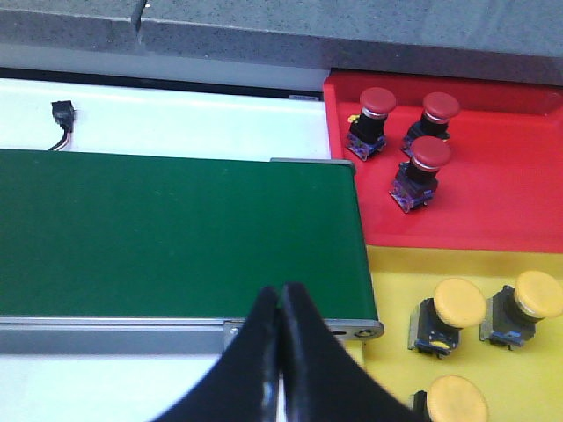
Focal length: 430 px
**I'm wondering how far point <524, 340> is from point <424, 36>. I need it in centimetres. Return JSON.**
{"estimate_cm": 33.2}

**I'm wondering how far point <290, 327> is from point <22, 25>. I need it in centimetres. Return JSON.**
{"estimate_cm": 51.2}

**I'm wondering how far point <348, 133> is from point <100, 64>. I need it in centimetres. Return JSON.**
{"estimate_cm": 30.8}

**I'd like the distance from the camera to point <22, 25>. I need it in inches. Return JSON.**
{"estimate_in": 18.3}

